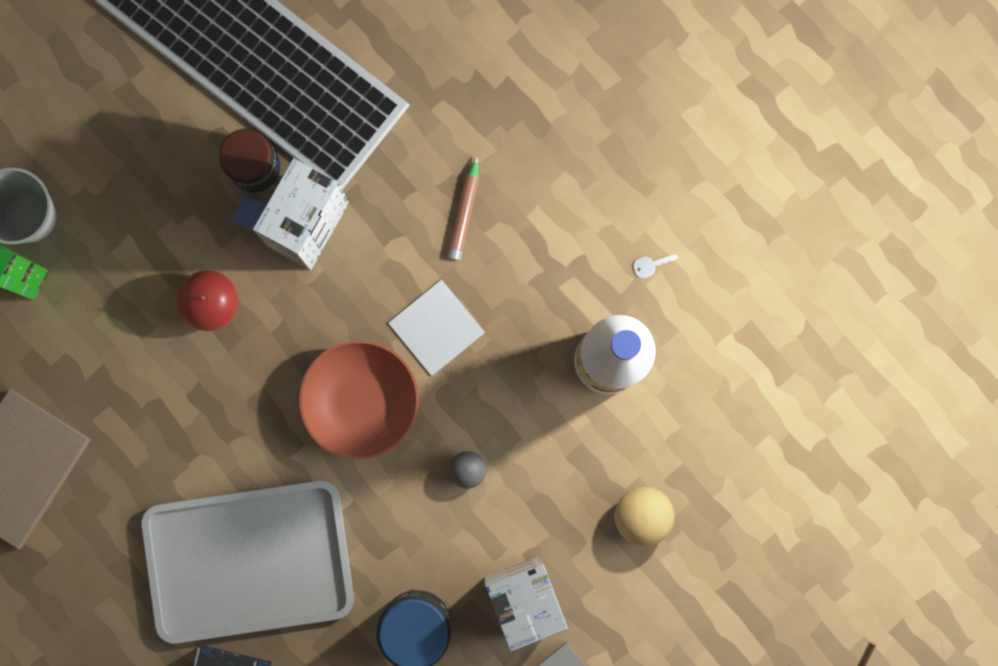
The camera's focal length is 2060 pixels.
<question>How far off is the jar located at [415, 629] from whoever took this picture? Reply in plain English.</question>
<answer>The jar located at [415, 629] has a depth from the camera of 2.19 metres.</answer>
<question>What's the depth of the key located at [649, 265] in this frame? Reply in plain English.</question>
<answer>The depth of the key located at [649, 265] is 2.36 metres.</answer>
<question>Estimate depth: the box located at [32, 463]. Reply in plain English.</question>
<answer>The distance between the camera and the box located at [32, 463] comes out to 2.32 metres.</answer>
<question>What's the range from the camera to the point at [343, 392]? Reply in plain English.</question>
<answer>The point at [343, 392] has a depth from the camera of 2.35 metres.</answer>
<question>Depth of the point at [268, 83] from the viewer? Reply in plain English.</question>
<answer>From the viewpoint of this photo, the point at [268, 83] is 2.36 metres away.</answer>
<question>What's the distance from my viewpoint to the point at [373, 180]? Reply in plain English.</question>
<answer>The point at [373, 180] lies at roughly 2.37 metres from the camera.</answer>
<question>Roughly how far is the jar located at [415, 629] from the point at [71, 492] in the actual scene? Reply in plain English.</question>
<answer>As the crow flies, the jar located at [415, 629] to the point at [71, 492] is 0.45 metres.</answer>
